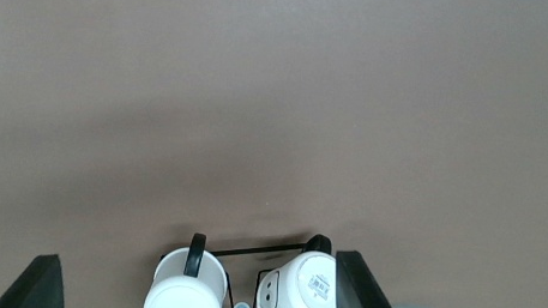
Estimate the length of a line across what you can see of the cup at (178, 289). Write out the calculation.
Actual span ≈ 8.2 cm
Edge pixels: (154, 281), (222, 304)
Apparent span = √((222 − 154)² + (304 − 281)²) = 72 px
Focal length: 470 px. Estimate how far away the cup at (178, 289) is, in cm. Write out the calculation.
Distance from the camera = focal length × actual span / apparent span = 470 × 8.2 / 72 = 53.5 cm
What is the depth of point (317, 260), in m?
0.532
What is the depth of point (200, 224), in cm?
65.5
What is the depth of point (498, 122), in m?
0.628
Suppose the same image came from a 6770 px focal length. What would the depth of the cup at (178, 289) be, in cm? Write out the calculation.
Distance from the camera = focal length × actual span / apparent span = 6770 × 8.2 / 72 = 771.0 cm
